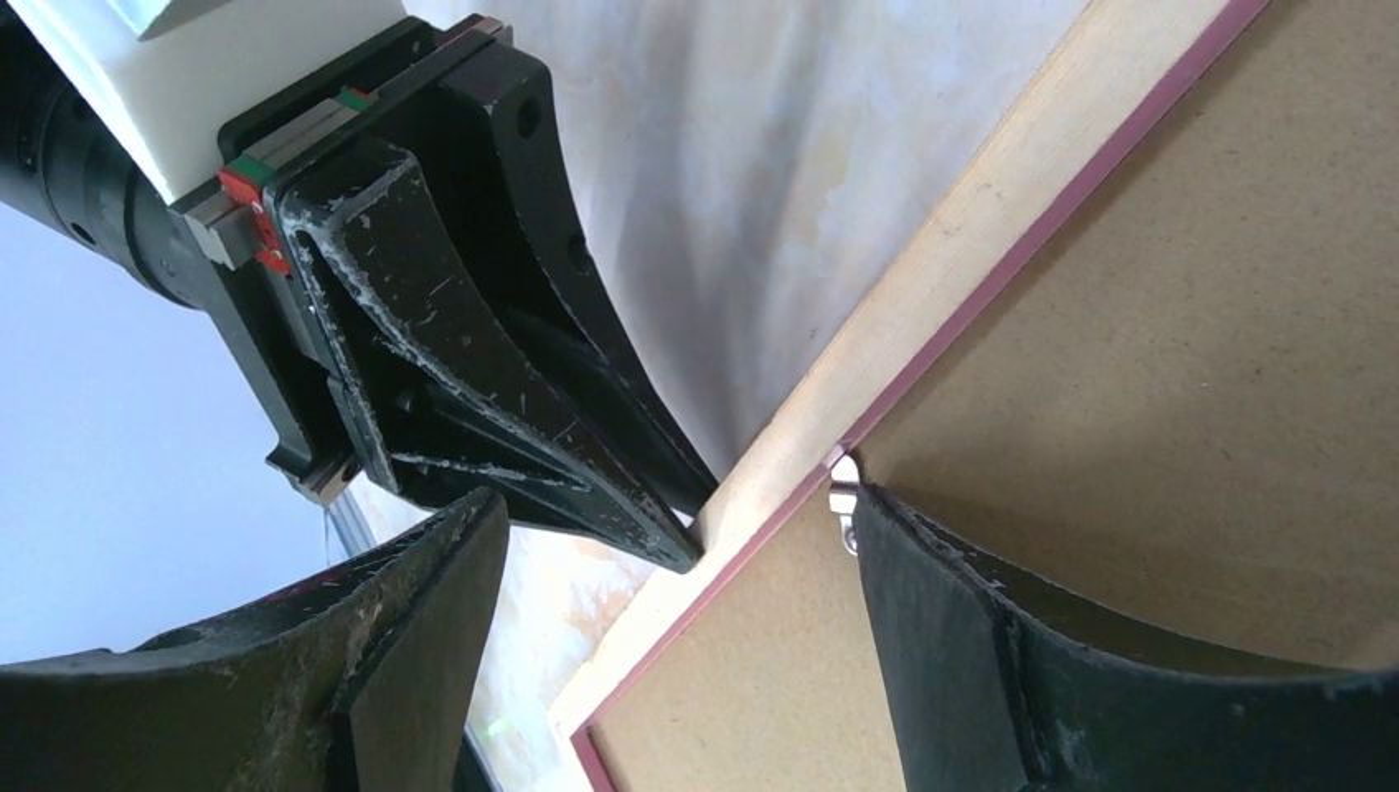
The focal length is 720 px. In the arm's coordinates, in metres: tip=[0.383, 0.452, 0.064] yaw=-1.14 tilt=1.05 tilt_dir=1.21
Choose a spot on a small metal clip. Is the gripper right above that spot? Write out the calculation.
Small metal clip: pixel (847, 469)
Where the gripper would land: (755, 479)
Gap right in the image ≈ 0.020 m
Gap up in the image ≈ 0.006 m
Image right, in the arm's axes = (cos(yaw), sin(yaw)) = (cos(-1.14), sin(-1.14)) = (0.418, -0.909)
Image up, in the arm's axes = (-sin(yaw), cos(yaw)) = (0.909, 0.418)
Move = gap right · image right + gap up · image up = 0.020 · (0.418, -0.909) + 0.006 · (0.909, 0.418) = (0.014, -0.016) m
Target = tip + move = (0.383, 0.452) + (0.014, -0.016) = (0.397, 0.436) m
Distance to move = √(0.014² + (-0.016)²) = 0.021 m
Lined up (within 0.02 m)? 0.021 ≥ 0.02, so no
